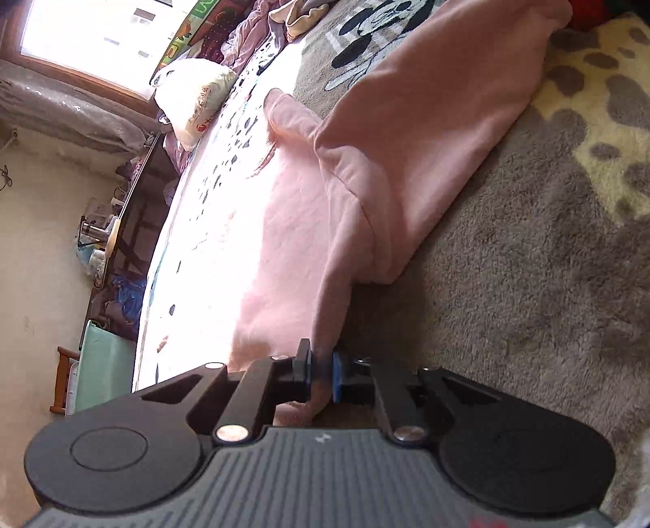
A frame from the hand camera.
the spot at pixel (474, 182) camera distance: 0.12 meters
the spot at pixel (63, 293) depth (from camera): 1.41 meters
the spot at pixel (452, 359) depth: 0.11 meters
the spot at pixel (513, 333) vs the spot at pixel (206, 29) farther: the spot at pixel (206, 29)
lens-to-spot at pixel (367, 205) distance: 0.13 meters
camera depth of the spot at pixel (224, 505): 0.04 meters
line length the spot at pixel (513, 333) to the spot at pixel (63, 293): 2.18 meters
